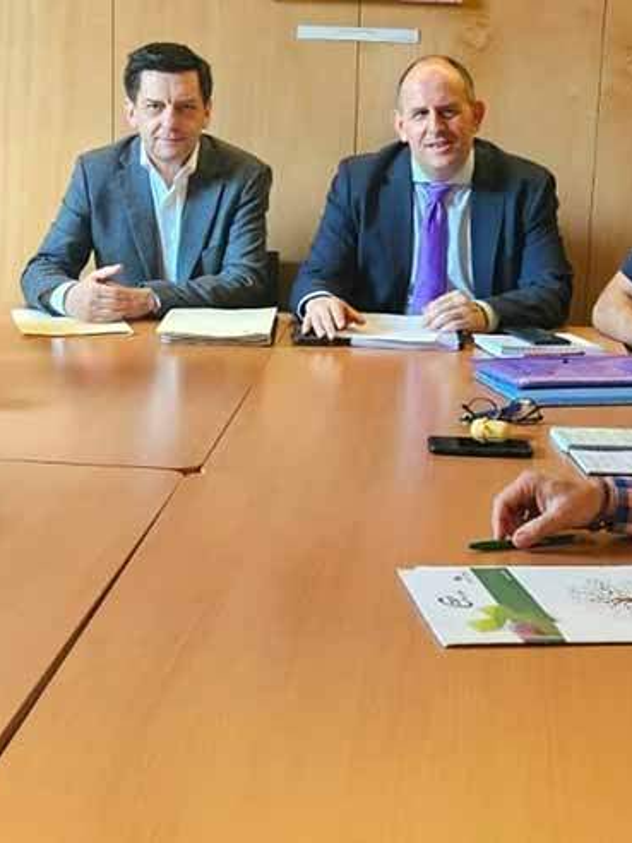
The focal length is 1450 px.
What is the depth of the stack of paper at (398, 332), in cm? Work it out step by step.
Edges: (337, 334), (461, 340)
True size parallel to the image plane ≈ 25.4 cm
Size in pixels = √((461 − 337)² + (340 − 334)²) = 124 px
Distance = focal length × true size ÷ size in pixels = 1450 × 25.4 ÷ 124 = 297.0 cm
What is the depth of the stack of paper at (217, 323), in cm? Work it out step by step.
Edges: (156, 326), (275, 325)
True size parallel to the image plane ≈ 25.2 cm
Size in pixels = √((275 − 156)² + (326 − 325)²) = 119 px
Distance = focal length × true size ÷ size in pixels = 1450 × 25.2 ÷ 119 = 307.1 cm
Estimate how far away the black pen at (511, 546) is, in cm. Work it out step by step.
Edges: (467, 547), (582, 538)
True size parallel to the image plane ≈ 12.7 cm
Size in pixels = √((582 − 467)² + (547 − 538)²) = 115 px
Distance = focal length × true size ÷ size in pixels = 1450 × 12.7 ÷ 115 = 160.1 cm
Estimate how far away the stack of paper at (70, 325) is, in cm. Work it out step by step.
Edges: (10, 319), (131, 333)
True size parallel to the image plane ≈ 26.2 cm
Size in pixels = √((131 − 10)² + (333 − 319)²) = 122 px
Distance = focal length × true size ÷ size in pixels = 1450 × 26.2 ÷ 122 = 311.4 cm
